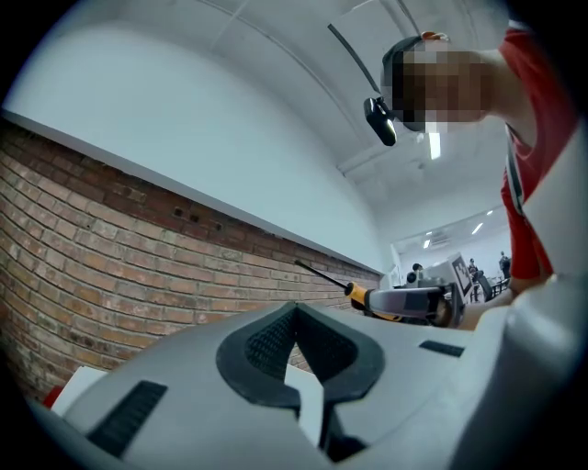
Check if the spot at 213,270 is closer to camera than the spot at 316,252.

Yes.

What distance is the spot at 268,318 from the camera at in m?

0.08 meters.

How much distance separates the camera from the spot at 382,165 in m?

2.24 meters.

